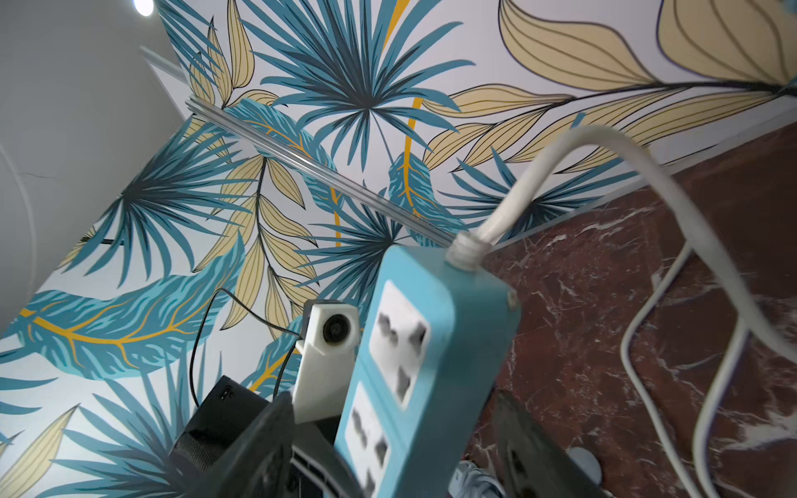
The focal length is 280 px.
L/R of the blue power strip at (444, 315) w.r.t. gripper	right
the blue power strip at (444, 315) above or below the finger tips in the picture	above
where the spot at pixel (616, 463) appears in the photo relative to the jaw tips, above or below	below
